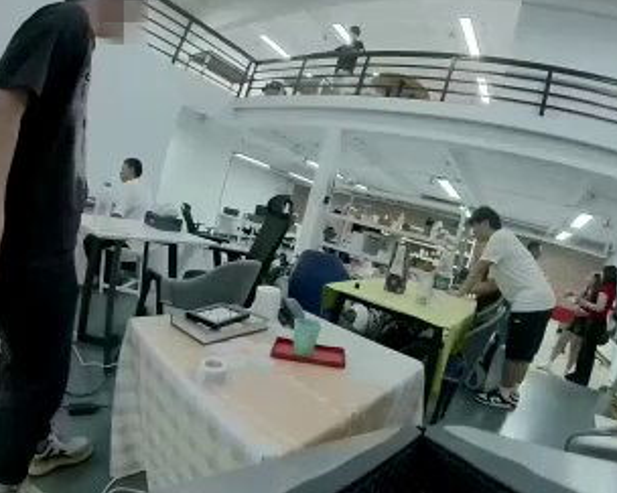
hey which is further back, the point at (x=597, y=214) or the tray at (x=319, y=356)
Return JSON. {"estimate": "point at (x=597, y=214)"}
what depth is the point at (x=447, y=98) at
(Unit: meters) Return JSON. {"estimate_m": 3.60}
